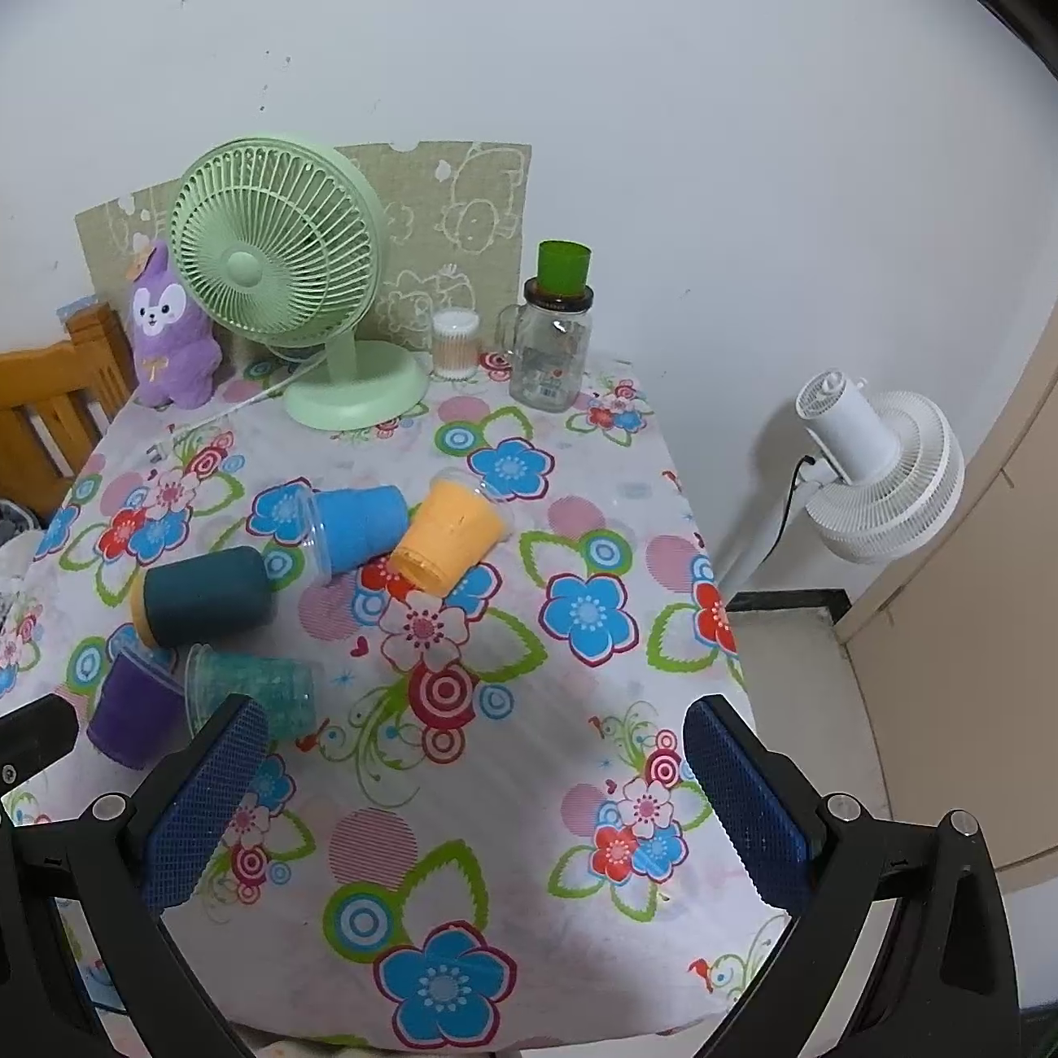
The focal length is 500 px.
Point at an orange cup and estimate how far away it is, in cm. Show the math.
Pixel: (451, 534)
Opposite edges: (411, 518), (483, 559)
Span in the image = √((483 - 411)² + (559 - 518)²) = 83 px
Physical span ≈ 6.3 cm
Depth = focal length × physical span / span in the image = 500 × 6.3 / 83 = 38.0 cm
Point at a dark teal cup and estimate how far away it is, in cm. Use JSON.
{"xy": [207, 595], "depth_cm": 33.8}
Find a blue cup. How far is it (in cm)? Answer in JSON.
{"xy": [353, 522], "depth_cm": 37.1}
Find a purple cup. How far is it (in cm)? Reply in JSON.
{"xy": [137, 713], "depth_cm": 27.1}
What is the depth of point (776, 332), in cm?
58.7
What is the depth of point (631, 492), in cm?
47.8
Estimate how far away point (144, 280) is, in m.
0.45
